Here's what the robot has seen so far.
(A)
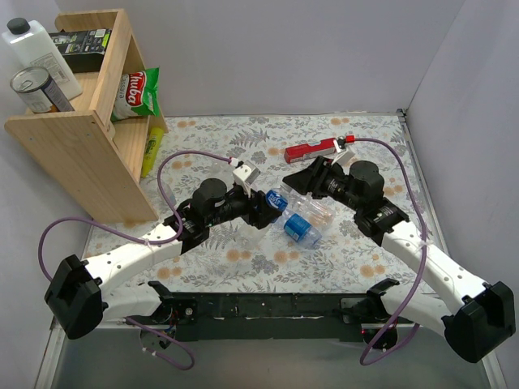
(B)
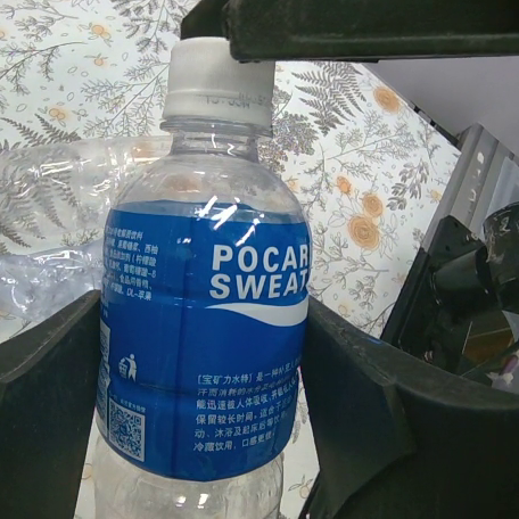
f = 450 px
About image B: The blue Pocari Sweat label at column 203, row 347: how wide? 0.054 metres.
